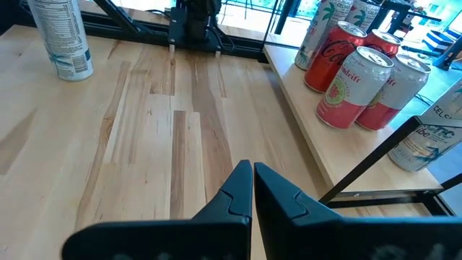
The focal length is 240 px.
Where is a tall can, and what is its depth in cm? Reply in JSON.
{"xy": [406, 81], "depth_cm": 34.3}
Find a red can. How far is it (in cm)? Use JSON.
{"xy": [347, 35], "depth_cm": 38.5}
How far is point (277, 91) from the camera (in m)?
0.522
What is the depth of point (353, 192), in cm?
31.0
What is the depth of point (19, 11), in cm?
45.1
